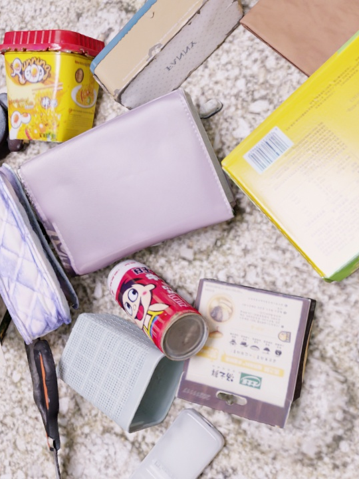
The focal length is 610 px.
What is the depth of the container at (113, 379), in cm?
66.5
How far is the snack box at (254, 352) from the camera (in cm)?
61.7
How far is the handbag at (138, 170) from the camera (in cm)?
66.4
